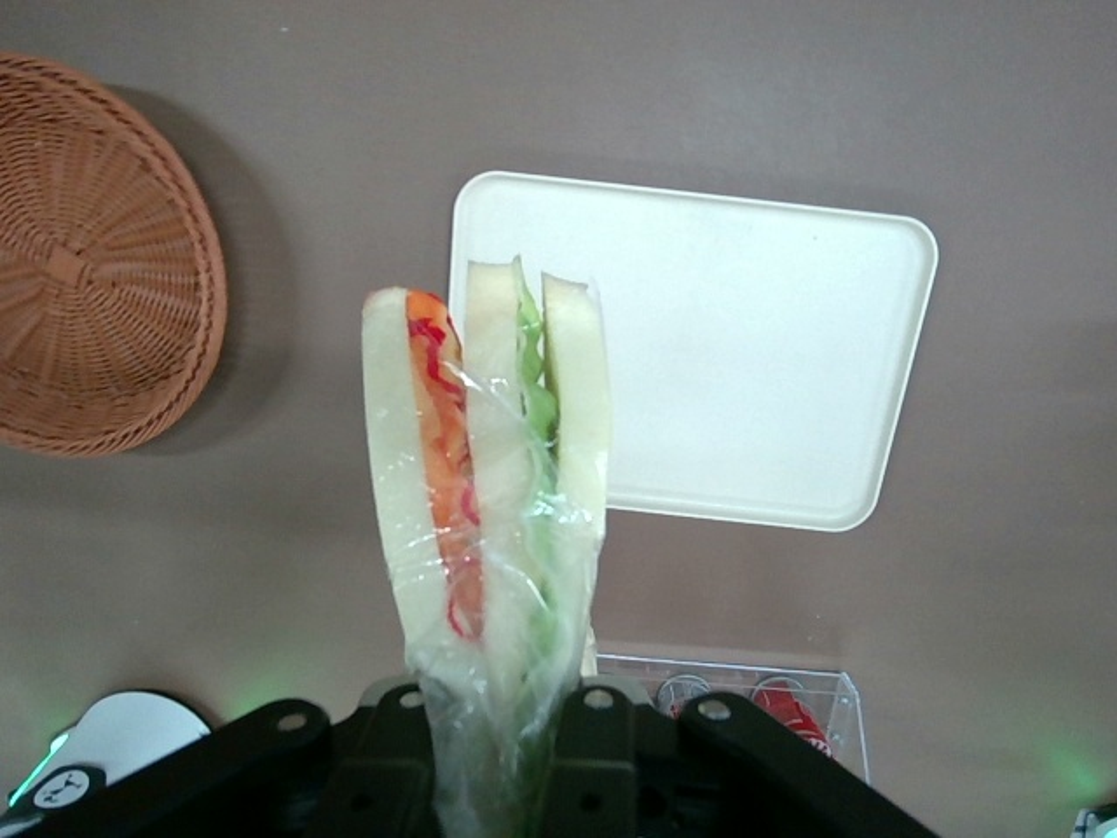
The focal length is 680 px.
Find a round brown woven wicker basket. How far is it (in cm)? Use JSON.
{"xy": [110, 252], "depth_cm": 53.6}
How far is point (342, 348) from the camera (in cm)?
56.8
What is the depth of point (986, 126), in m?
0.51
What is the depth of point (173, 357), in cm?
56.0
